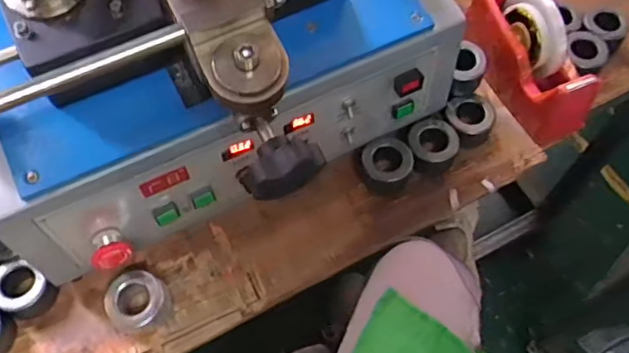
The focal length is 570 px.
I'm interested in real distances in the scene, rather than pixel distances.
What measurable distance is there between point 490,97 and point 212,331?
456 millimetres

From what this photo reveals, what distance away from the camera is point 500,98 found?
761 mm

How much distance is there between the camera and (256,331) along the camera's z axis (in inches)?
45.53

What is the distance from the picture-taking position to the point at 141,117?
1.837 feet

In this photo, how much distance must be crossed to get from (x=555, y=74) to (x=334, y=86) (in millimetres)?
288

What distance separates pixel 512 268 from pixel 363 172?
2.421 feet

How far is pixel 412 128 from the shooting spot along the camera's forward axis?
0.697 m

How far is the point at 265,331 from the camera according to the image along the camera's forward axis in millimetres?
1159

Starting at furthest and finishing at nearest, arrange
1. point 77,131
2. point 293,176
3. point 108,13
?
point 77,131 > point 108,13 > point 293,176

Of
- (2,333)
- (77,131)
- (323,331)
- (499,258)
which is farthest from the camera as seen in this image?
(499,258)

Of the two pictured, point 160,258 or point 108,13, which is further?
point 160,258

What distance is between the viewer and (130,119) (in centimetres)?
56.2

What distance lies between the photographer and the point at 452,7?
0.580 metres

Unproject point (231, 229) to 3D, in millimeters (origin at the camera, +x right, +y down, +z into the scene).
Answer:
(-97, 62, 670)

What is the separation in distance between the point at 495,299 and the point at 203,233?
0.900 metres

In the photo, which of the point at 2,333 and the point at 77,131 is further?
the point at 2,333

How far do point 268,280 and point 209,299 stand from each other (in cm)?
6.8

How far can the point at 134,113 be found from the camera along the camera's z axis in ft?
1.835

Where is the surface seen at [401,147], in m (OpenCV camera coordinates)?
(0.104, -0.035, 0.684)

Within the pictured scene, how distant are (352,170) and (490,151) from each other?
0.175 metres

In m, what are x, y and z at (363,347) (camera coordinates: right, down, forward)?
(0.048, 0.167, 0.555)

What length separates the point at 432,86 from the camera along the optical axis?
0.642 metres

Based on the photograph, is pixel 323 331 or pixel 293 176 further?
pixel 323 331
